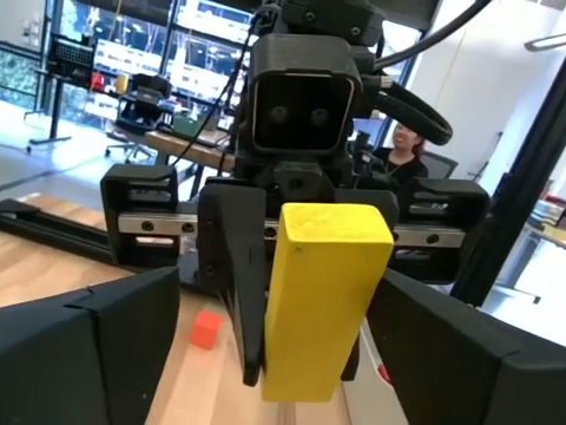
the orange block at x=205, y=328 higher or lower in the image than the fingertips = lower
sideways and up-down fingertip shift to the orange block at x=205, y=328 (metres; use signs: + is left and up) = (0.047, -0.237)
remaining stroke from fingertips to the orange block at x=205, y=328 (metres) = 0.300
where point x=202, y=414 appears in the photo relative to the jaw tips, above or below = below
